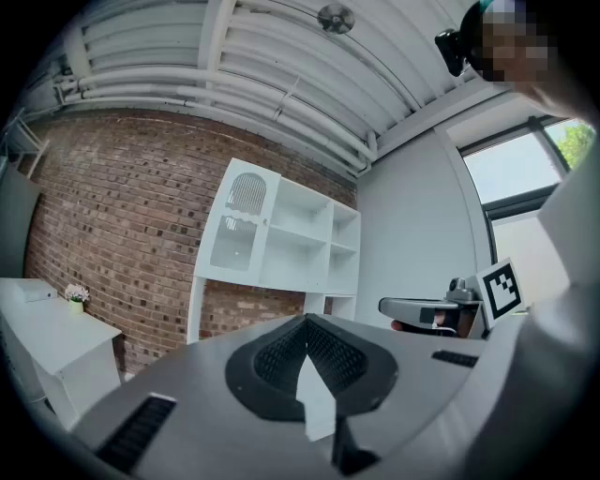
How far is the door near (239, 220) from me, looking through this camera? Approximately 65.3 centimetres.
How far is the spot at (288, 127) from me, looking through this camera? Approximately 98.6 centimetres.
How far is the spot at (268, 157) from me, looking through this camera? Approximately 113.0 centimetres.
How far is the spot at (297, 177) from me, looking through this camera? Approximately 123.2 centimetres.
